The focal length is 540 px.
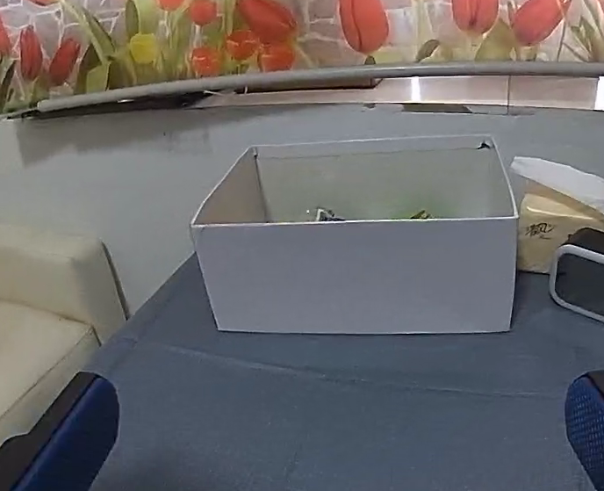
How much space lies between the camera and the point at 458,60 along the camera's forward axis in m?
0.640

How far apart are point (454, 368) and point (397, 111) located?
1.281 feet

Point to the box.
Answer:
(358,283)

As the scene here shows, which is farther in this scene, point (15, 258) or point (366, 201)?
point (15, 258)

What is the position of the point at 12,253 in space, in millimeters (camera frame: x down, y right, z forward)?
(23, -630, 1055)

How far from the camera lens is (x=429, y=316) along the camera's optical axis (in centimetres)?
47.7

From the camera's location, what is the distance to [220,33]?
0.707 metres

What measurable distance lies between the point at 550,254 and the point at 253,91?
51.9cm

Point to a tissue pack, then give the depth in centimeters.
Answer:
[580,222], 48.5 centimeters

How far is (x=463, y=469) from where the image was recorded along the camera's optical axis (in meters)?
0.350

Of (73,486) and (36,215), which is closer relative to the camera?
(73,486)

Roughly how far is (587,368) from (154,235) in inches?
30.93

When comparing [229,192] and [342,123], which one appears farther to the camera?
[342,123]

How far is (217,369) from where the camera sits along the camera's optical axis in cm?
48.5

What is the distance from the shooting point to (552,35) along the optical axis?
1.924 feet

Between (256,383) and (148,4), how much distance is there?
22.21 inches

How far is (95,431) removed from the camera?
0.099 meters

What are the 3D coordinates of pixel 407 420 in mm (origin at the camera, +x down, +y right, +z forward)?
(137, 81, 402)

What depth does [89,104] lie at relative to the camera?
2.740 feet
